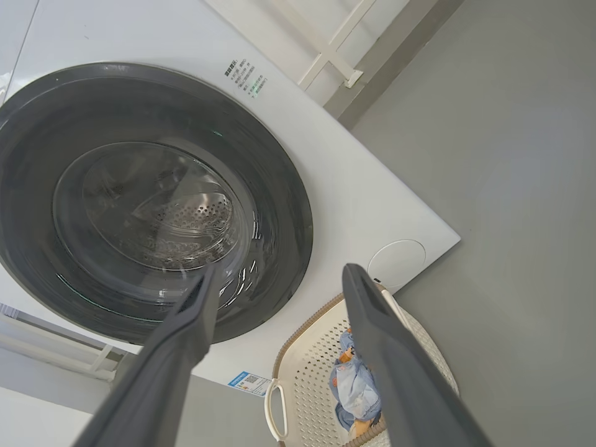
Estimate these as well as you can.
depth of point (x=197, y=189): 18.2 inches
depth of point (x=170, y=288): 20.7 inches
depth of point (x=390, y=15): 46.0 inches
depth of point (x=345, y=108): 44.6 inches
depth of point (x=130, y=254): 19.8 inches
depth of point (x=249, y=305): 20.0 inches
